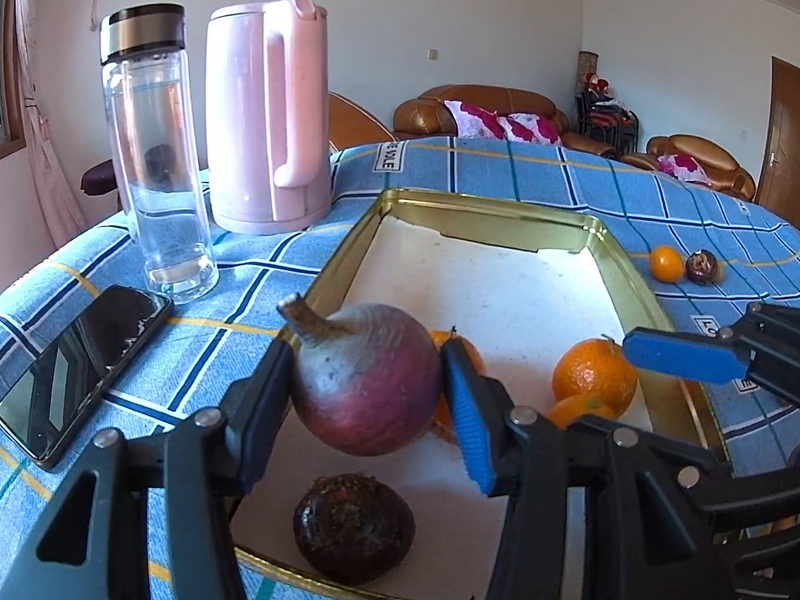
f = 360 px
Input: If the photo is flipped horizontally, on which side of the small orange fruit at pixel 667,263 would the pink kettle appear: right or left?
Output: right
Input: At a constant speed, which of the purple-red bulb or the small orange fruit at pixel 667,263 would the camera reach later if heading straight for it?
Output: the small orange fruit
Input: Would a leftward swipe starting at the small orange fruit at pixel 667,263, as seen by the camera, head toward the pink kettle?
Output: yes
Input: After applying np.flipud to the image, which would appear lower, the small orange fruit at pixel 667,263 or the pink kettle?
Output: the pink kettle
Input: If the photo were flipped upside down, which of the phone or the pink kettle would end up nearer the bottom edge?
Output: the pink kettle
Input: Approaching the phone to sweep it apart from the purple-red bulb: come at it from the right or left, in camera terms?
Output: right
